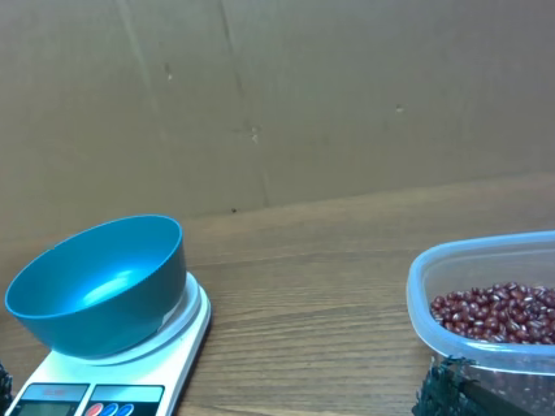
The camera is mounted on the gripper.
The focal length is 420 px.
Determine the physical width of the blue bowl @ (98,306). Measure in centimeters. 13.7 centimeters.
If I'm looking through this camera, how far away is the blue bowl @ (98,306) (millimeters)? 314 millimeters.
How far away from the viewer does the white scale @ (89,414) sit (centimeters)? 33.4 centimeters.
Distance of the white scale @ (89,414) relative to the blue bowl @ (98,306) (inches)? 3.6 inches.
